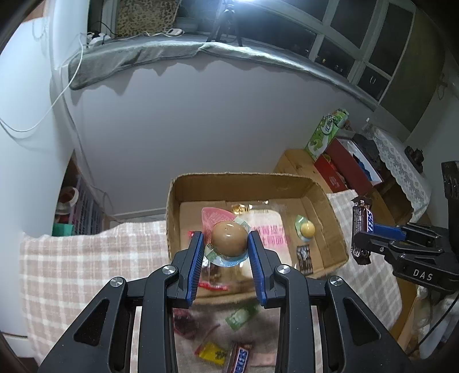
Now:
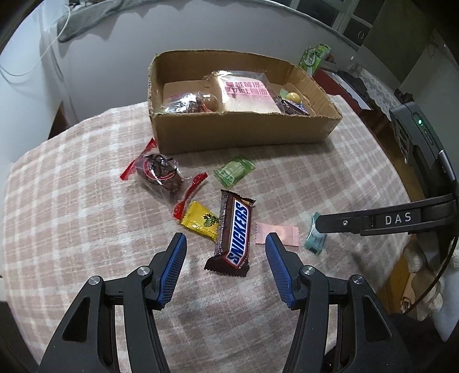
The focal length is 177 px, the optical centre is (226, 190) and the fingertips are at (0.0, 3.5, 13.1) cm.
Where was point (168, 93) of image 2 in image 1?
[185, 221]
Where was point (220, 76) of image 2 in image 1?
[240, 217]
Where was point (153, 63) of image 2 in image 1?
[170, 191]
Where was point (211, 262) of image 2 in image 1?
out of view
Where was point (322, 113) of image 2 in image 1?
[332, 250]
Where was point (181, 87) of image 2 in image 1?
[198, 213]
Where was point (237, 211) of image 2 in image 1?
[240, 355]
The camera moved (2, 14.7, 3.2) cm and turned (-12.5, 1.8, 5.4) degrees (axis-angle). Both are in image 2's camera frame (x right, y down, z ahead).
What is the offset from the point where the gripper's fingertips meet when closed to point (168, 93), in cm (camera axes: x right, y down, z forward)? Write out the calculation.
Match in image 1: (185, 221)
Lens distortion: too large to triangulate
Estimated depth: about 23.6 cm
Right of the camera: about -9.0 cm
Down from the camera: about -15.2 cm
From the fingertips = (right, down, depth) - fingertips = (-9.0, -15.2, 23.6) - (0.0, 3.5, 13.1) = (-9.0, -18.7, 10.5) cm
Between the fingers? no
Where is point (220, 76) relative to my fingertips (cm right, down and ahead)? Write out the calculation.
Match in image 1: (240, 217)
Lens distortion: too large to triangulate
Estimated depth: about 22.2 cm
Right of the camera: about -0.9 cm
Down from the camera: about -16.9 cm
From the fingertips = (right, down, depth) - fingertips = (-0.9, -16.9, 22.2) - (0.0, 3.5, 13.1) = (-0.9, -20.4, 9.1) cm
Between the fingers? no
